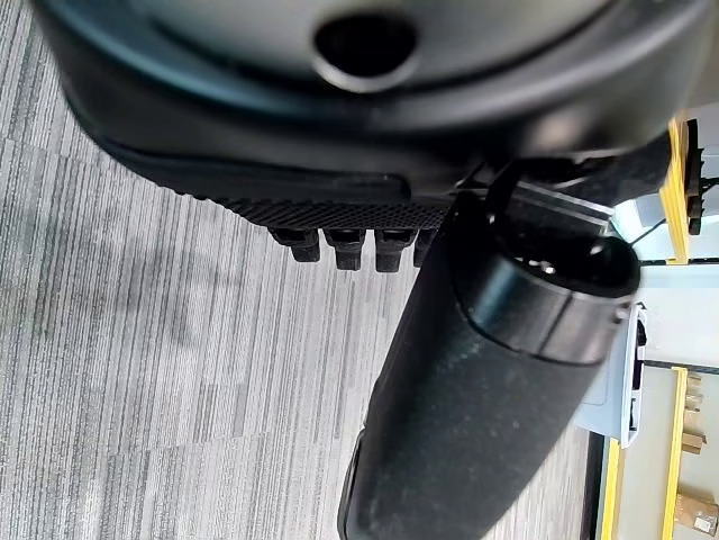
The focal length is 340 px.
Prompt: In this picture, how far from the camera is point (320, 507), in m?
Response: 0.807 m

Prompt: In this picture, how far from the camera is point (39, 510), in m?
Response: 0.456 m

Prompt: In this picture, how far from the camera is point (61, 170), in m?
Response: 0.461 m

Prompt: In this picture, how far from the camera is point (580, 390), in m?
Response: 0.067 m

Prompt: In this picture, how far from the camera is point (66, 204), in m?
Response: 0.467 m

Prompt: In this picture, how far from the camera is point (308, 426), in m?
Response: 0.770 m

